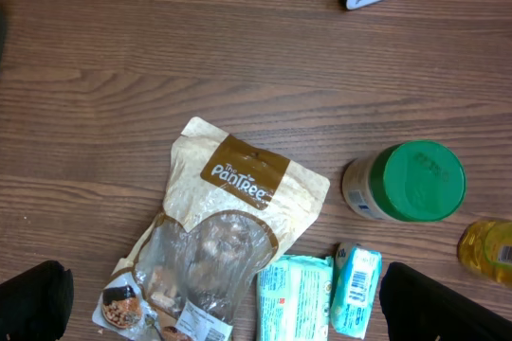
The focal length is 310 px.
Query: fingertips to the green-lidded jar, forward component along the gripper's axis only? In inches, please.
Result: 5.6
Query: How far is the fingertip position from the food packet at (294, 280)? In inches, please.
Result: 8.6
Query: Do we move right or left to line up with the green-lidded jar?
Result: right
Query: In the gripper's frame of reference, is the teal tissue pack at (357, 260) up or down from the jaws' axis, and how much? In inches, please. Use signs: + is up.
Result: -4.6
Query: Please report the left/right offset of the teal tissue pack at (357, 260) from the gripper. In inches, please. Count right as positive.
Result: +4.9
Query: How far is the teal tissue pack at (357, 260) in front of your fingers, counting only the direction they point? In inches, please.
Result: 5.4
